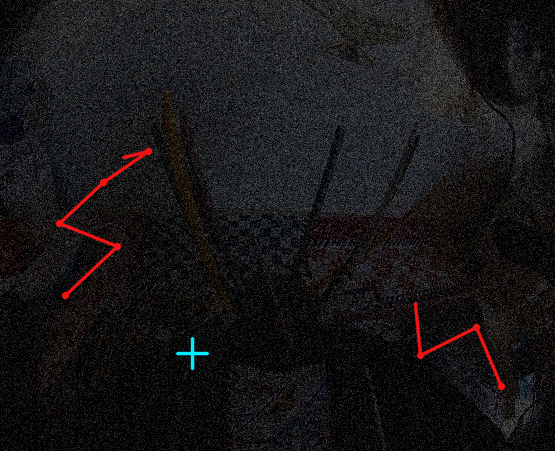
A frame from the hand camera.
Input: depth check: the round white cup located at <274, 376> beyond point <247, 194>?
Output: no
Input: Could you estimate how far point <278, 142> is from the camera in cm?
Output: about 22.6 centimetres
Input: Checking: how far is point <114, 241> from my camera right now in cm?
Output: about 19.4 centimetres
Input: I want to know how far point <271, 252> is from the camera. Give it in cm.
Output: about 29.2 centimetres
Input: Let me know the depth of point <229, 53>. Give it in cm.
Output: about 15.0 centimetres
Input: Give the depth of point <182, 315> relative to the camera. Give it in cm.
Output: about 21.0 centimetres
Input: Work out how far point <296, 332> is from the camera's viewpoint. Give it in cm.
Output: about 7.3 centimetres
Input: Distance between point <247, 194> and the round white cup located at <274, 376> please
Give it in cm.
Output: about 21.5 centimetres
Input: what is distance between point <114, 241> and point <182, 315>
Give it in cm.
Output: about 11.8 centimetres
